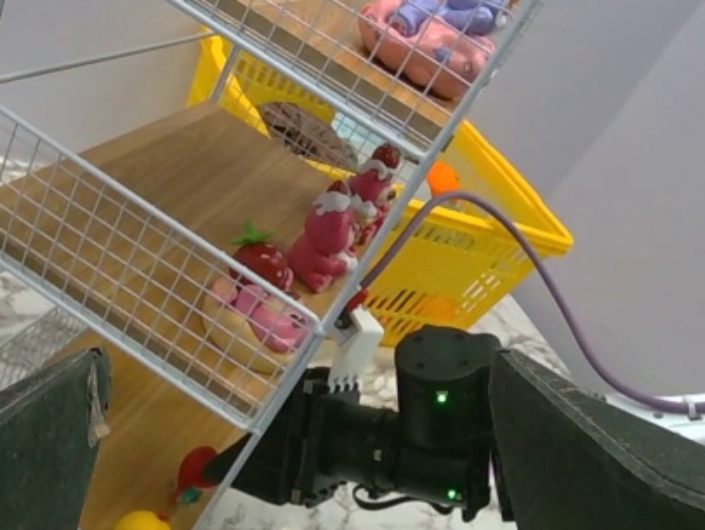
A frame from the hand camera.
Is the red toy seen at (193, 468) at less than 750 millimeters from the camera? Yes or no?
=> Yes
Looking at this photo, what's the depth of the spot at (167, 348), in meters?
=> 0.340 meters
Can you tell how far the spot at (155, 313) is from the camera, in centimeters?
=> 35.3 centimeters
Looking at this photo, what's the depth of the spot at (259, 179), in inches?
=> 20.9 inches
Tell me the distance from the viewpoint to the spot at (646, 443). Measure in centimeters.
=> 9.2 centimeters
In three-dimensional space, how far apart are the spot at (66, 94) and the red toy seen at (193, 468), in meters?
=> 0.499 meters
